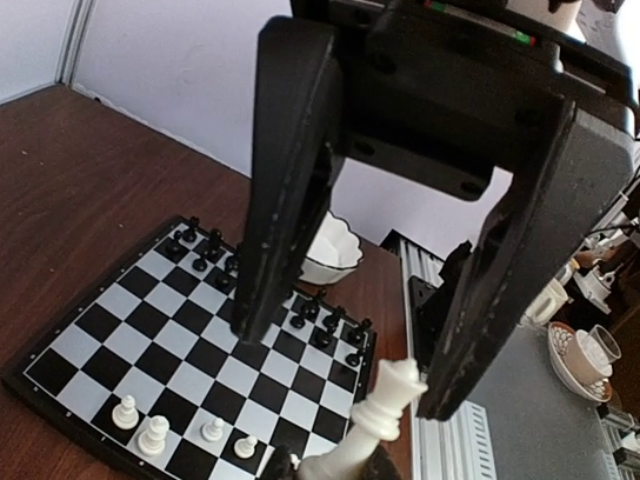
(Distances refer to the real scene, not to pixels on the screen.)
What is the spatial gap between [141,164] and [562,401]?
2.603ft

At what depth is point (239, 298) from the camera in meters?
0.093

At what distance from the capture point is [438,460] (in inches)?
14.50

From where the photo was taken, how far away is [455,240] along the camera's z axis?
736 mm

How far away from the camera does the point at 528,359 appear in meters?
0.623

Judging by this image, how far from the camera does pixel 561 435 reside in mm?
496

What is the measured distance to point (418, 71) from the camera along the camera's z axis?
92 millimetres

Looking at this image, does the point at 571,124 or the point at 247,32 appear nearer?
the point at 571,124

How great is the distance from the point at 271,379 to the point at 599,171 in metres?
0.321

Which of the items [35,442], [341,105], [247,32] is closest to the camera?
[341,105]

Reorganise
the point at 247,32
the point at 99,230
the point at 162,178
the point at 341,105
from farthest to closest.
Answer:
the point at 247,32
the point at 162,178
the point at 99,230
the point at 341,105

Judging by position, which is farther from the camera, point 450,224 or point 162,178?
point 450,224

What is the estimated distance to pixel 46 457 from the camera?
203 millimetres

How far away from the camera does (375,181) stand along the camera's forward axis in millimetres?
701

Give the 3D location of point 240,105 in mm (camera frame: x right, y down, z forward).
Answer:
(-133, -227, 632)

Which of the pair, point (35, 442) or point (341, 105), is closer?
point (341, 105)

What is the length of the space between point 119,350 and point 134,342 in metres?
0.015

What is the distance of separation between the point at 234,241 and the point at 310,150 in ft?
1.365

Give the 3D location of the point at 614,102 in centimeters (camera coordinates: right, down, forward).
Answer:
(7.5, -3.6, 7.8)

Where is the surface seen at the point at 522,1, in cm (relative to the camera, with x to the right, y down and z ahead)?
(6.0, -7.2, 9.4)

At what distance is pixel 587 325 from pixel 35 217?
4.850ft

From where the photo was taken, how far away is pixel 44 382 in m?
0.230

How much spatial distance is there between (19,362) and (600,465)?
2.639 ft
